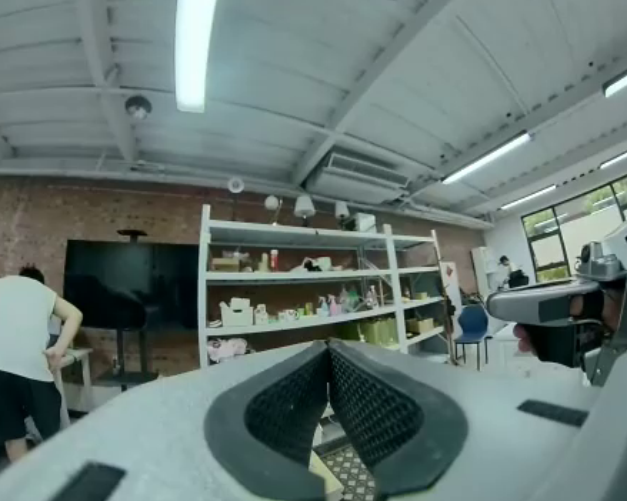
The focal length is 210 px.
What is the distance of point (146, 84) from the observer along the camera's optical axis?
3.943ft

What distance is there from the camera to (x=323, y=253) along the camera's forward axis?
2690mm

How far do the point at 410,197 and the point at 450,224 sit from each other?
1934mm

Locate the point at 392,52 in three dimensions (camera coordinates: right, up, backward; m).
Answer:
(0.541, 1.374, -1.095)

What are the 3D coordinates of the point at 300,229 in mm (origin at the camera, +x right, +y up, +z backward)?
(-118, 196, -1963)

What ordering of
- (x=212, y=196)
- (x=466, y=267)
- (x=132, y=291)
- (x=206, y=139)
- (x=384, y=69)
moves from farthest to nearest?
(x=466, y=267)
(x=212, y=196)
(x=206, y=139)
(x=132, y=291)
(x=384, y=69)

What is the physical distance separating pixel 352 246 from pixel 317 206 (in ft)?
2.317

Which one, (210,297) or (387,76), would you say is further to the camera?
(210,297)

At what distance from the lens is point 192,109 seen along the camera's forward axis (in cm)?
119.0

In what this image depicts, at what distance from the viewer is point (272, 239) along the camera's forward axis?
7.075ft

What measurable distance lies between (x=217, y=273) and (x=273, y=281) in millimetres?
817

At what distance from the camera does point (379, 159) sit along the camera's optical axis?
2.569 meters

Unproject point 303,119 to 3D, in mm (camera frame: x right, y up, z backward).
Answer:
(-103, 1267, -1864)

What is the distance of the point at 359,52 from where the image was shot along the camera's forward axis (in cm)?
118.4

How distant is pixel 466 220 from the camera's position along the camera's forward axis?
410.4 cm

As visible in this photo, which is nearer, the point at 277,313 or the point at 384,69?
the point at 384,69

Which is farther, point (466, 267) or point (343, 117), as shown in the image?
point (466, 267)

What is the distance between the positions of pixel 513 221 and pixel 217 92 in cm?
673.5

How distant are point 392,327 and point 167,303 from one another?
2.143m

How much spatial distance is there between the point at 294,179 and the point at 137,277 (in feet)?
6.605

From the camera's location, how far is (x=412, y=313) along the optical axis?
3.060 meters

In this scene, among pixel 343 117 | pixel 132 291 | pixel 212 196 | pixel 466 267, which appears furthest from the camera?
pixel 466 267

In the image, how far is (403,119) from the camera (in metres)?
1.876
